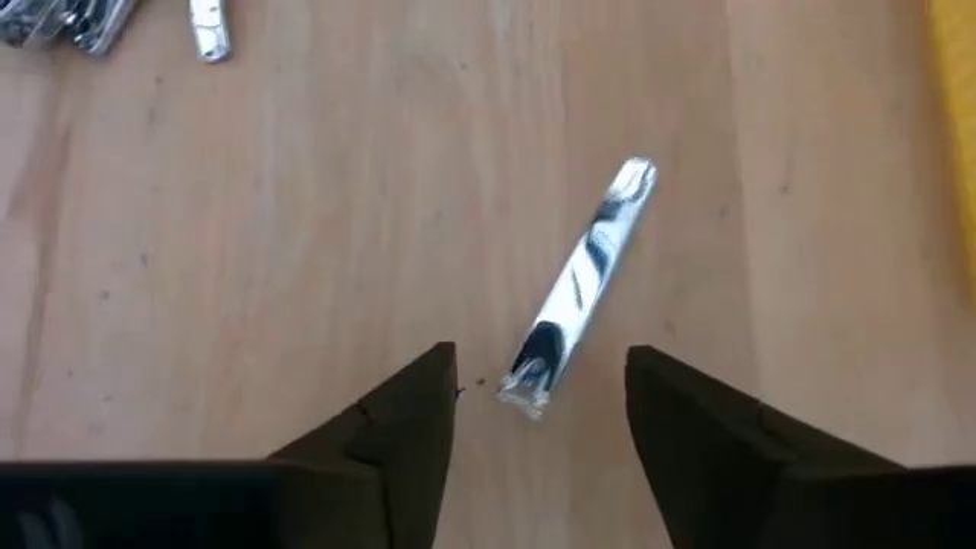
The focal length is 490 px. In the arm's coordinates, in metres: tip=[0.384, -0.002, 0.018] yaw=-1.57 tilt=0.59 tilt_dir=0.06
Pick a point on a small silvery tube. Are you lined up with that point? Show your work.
Small silvery tube: at (587, 275)
Where the gripper would land: (534, 364)
Gap right in the picture ≈ 0.015 m
Gap up in the picture ≈ 0.024 m
Picture right, in the arm's axes = (cos(yaw), sin(yaw)) = (cos(-1.57), sin(-1.57)) = (0.001, -1.000)
Picture up, in the arm's axes = (-sin(yaw), cos(yaw)) = (1.000, 0.001)
Move = gap right × picture right + gap up × picture up = 0.015 × (0.001, -1.000) + 0.024 × (1.000, 0.001) = (0.024, -0.015) m
Goal = tip + move = (0.384, -0.002) + (0.024, -0.015) = (0.408, -0.017) m
Length of the move = √(0.024² + (-0.015)²) = 0.028 m
Lined up (within 0.02 m)? 0.028 ≥ 0.02, so no
